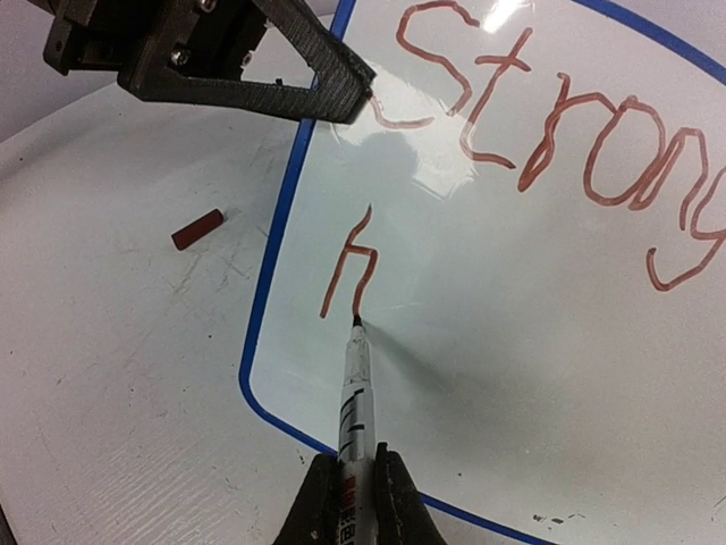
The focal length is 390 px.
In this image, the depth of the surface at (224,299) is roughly 243 mm.
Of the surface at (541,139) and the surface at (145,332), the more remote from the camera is the surface at (145,332).
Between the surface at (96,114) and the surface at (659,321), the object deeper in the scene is the surface at (96,114).
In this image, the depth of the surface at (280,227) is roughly 144 mm.
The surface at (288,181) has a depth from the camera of 137 mm.
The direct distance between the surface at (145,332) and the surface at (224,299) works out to 56 mm.
